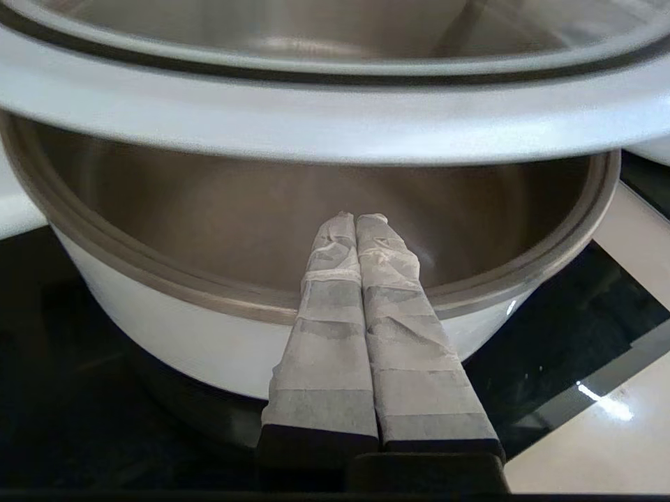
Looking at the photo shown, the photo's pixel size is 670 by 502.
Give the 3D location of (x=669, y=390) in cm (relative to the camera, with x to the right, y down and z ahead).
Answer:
(21.8, 9.1, 30.1)

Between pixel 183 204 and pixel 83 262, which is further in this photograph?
pixel 183 204

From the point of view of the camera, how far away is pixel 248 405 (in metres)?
0.247

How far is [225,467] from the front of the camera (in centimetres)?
22.7

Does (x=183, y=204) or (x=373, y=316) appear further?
(x=183, y=204)

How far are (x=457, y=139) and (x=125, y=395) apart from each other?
21.8cm

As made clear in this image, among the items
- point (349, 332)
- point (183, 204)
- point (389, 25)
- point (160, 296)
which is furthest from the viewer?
point (389, 25)

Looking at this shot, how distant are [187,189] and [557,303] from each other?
27.1 centimetres

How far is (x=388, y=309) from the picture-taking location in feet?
0.353

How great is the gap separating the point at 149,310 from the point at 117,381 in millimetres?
91

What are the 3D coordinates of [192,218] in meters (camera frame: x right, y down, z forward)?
(-0.095, -0.022, 0.301)

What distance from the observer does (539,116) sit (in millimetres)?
122

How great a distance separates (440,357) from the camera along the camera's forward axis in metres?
0.097

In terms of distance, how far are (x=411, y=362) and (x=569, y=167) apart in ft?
0.678

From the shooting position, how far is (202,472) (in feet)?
0.736

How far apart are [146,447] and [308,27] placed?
0.348m

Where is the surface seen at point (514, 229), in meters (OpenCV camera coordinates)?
(0.111, -0.013, 0.287)

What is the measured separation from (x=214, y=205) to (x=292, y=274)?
0.255 feet

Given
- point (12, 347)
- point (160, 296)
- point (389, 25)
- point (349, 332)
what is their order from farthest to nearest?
point (389, 25)
point (12, 347)
point (160, 296)
point (349, 332)

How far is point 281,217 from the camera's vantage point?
0.319 m

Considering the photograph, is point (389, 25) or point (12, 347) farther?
point (389, 25)

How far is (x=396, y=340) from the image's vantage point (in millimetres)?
100

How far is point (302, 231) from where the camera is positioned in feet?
1.031
